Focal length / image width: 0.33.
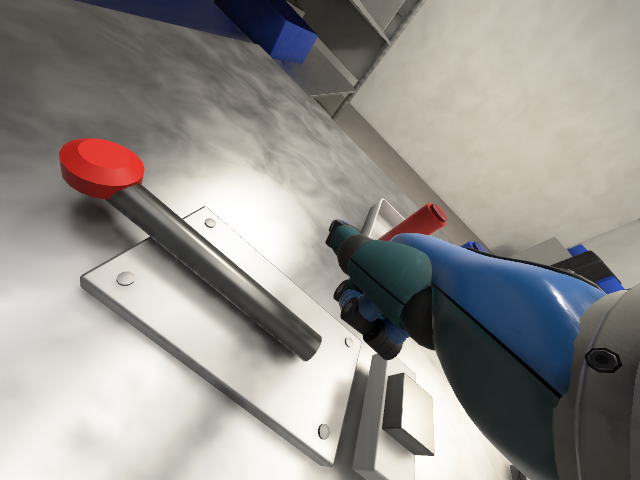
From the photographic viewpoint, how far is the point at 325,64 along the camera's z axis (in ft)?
8.123

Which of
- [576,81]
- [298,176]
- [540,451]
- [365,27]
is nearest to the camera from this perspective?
[540,451]

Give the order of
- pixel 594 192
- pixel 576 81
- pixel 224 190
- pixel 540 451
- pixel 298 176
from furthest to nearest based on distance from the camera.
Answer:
pixel 594 192
pixel 576 81
pixel 298 176
pixel 224 190
pixel 540 451

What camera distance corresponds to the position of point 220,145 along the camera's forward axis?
0.845 ft

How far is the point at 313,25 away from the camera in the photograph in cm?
261.1

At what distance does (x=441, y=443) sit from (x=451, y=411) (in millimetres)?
43

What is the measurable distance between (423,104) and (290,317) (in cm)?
480.4

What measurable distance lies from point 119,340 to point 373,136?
4.451m

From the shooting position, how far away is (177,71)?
0.927 feet

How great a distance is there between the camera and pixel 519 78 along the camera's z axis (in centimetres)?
341.7

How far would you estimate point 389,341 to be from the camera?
11.7cm

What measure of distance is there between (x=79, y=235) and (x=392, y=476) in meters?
0.235

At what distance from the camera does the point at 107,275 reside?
126 mm

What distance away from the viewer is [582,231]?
13.581 feet

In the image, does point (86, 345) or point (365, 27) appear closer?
point (86, 345)

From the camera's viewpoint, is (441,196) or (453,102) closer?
(453,102)

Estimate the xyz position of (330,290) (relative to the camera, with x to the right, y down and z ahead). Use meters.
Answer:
(0.011, 0.052, 0.240)

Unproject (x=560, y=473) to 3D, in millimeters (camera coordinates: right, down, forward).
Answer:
(41, 40, 40)

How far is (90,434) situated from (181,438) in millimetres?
38

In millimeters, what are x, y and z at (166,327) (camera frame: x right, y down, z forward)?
(-85, 48, 129)

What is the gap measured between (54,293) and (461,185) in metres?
5.227

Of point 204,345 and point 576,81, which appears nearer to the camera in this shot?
point 204,345

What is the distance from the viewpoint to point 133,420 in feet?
0.368
